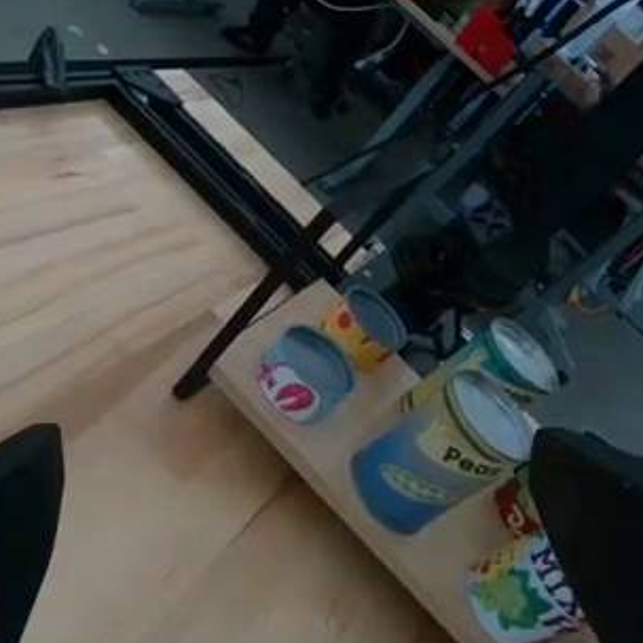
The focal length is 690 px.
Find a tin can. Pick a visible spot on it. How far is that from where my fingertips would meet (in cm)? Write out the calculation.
Where the fingertips would meet: pixel (311, 462), depth ~ 11.0 cm
Tin can: pixel (362, 324), depth ~ 54.3 cm
Ahead = object depth - fingertip depth = 54.3 - 11.0 = 43.3 cm
Right of the fingertips ~ 8.1 cm
Down from the fingertips ~ -3.3 cm
Total distance = sqrt(ahead**2 + right**2 + down**2) = sqrt(43.3**2 + 8.1**2 + (-3.3)**2) = 44.2 cm
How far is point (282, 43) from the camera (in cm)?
355.0
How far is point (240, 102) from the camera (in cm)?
307.4
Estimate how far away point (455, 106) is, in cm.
334.1
